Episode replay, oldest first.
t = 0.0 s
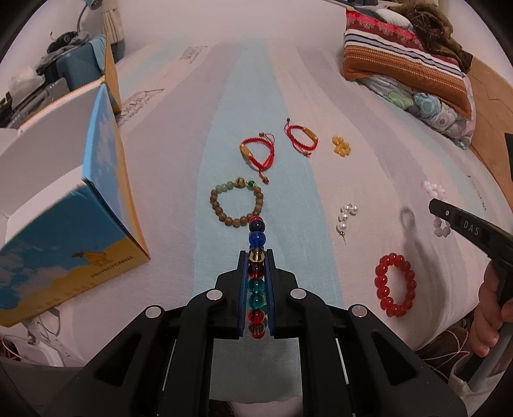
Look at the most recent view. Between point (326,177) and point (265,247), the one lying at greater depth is point (326,177).
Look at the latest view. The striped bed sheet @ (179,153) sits 25.9 cm from the camera.
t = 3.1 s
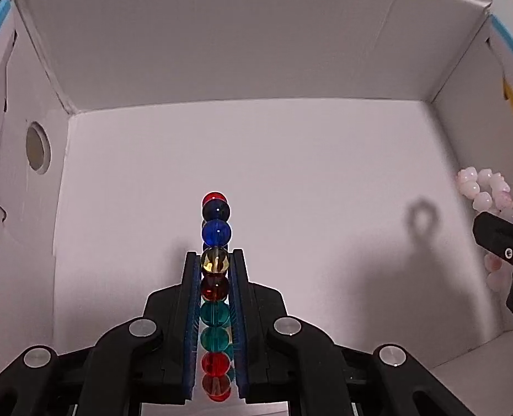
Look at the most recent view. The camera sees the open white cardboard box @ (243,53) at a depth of 21.2 cm.
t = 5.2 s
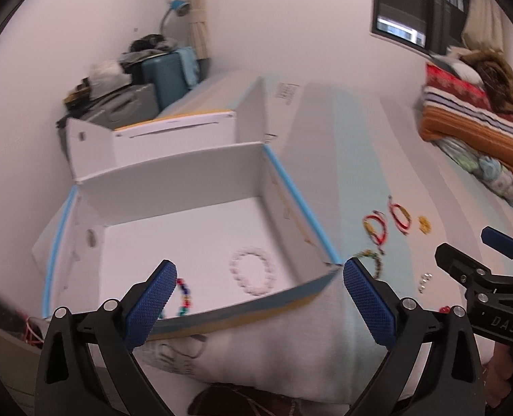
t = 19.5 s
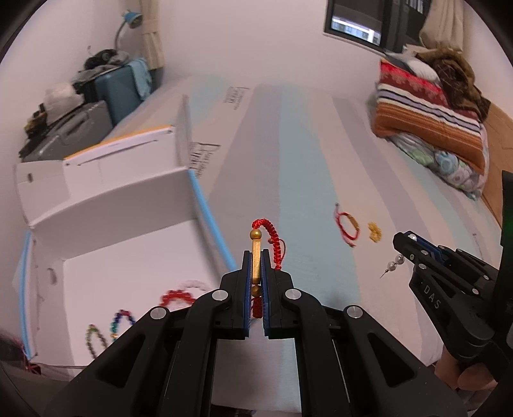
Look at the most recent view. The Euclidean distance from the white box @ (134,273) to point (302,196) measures 38.1 cm.
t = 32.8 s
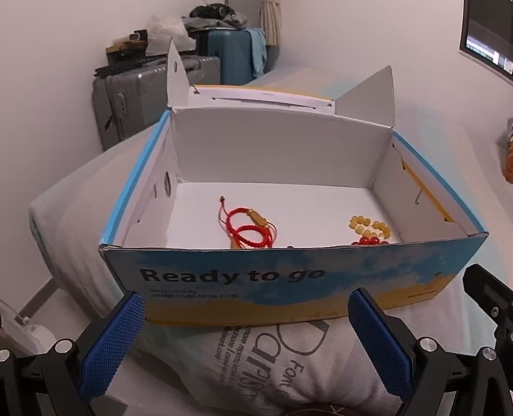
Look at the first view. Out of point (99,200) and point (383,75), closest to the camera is point (99,200).
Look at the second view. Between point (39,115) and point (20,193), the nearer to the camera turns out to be point (20,193).
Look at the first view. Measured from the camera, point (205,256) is 18.3 cm away.
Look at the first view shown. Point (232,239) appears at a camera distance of 19.5 cm.
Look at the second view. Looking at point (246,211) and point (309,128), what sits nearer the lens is point (246,211).
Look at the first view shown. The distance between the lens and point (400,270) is 18.6 cm.
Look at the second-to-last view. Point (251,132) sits 63.9 cm from the camera.
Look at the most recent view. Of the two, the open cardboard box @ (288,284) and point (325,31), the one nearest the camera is the open cardboard box @ (288,284).
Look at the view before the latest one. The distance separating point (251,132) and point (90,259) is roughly 59.9 cm.
